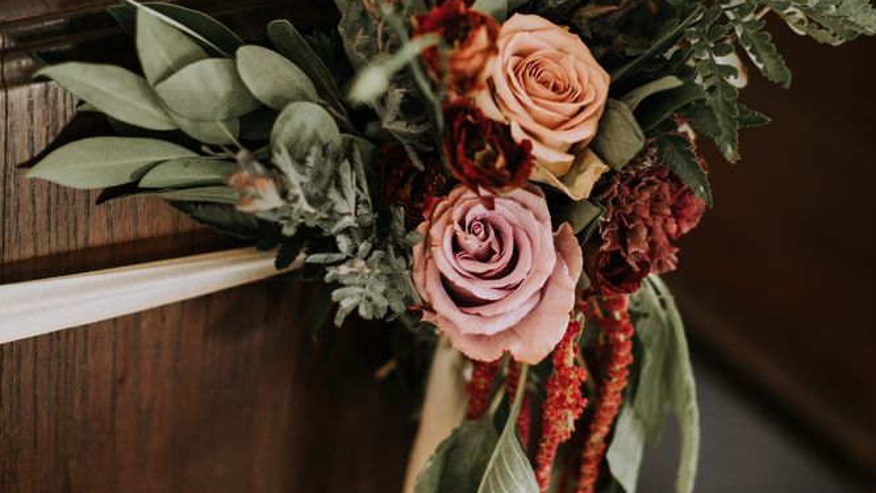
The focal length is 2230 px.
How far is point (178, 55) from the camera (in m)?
0.730
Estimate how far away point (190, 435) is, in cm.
85.8
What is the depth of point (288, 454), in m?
0.897
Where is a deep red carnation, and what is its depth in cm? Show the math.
Location: (642, 225)
Edge pixels: (613, 289), (668, 170)
Apparent span = sqrt((668 - 613)^2 + (289 - 170)^2) = 131 px
True span ≈ 4.4 cm
Depth = focal length * true span / apparent span = 2230 * 4.4 / 131 = 74.9 cm
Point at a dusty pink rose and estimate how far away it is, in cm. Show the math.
Location: (496, 272)
Edge pixels: (457, 187), (538, 362)
Apparent span = sqrt((538 - 457)^2 + (362 - 187)^2) = 193 px
True span ≈ 6.3 cm
Depth = focal length * true span / apparent span = 2230 * 6.3 / 193 = 72.8 cm
